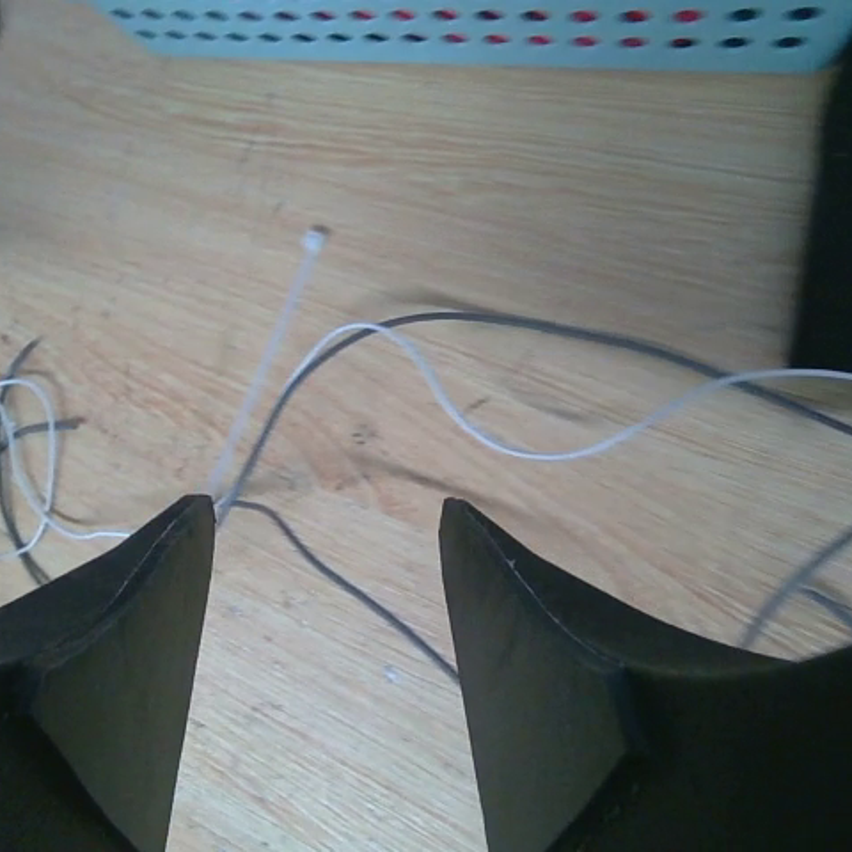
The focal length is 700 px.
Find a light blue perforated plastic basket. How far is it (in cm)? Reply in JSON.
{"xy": [781, 36], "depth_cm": 20.5}
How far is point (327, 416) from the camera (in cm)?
27.7
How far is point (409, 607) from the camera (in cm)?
26.2
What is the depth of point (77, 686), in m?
0.08
